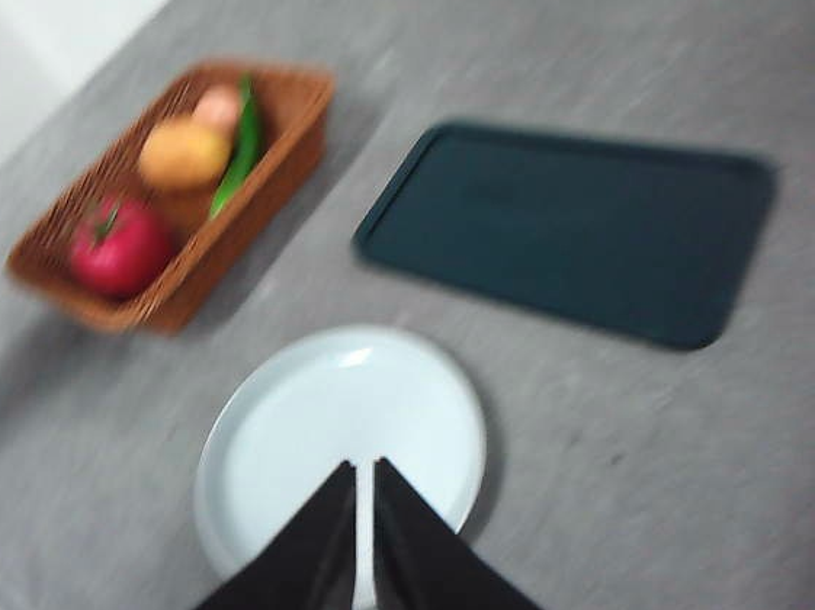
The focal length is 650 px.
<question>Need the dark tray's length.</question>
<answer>26.8 centimetres</answer>
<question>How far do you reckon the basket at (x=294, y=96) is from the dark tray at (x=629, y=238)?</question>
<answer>32.3 centimetres</answer>
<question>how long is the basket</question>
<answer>28.6 centimetres</answer>
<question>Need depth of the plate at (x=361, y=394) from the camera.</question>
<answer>44.1 centimetres</answer>
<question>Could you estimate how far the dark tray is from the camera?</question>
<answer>43.9 centimetres</answer>
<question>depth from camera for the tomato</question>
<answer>50.9 centimetres</answer>
